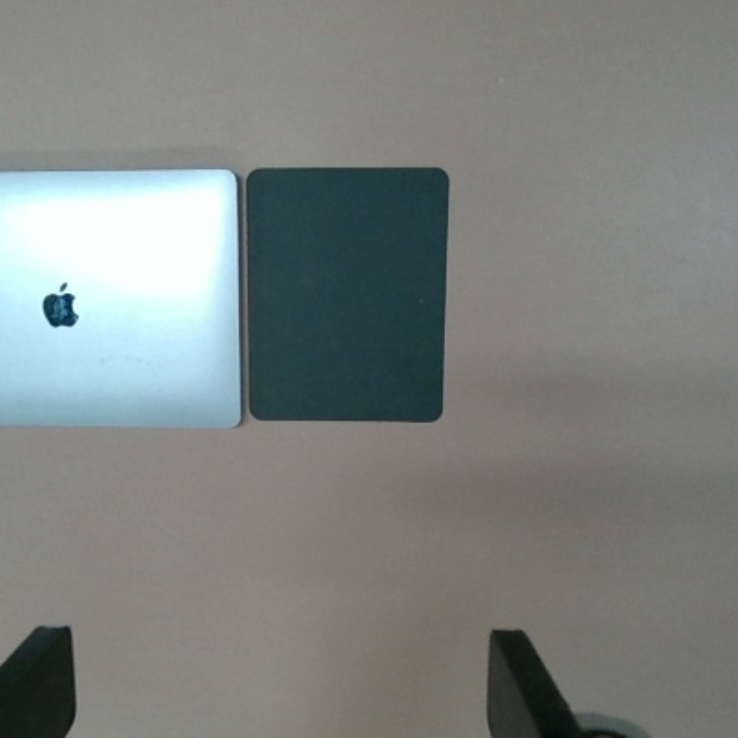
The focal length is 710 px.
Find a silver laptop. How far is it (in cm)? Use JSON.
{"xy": [57, 299], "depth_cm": 59.3}
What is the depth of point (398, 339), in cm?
59.1
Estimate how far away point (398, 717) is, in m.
0.650
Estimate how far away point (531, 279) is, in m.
0.580
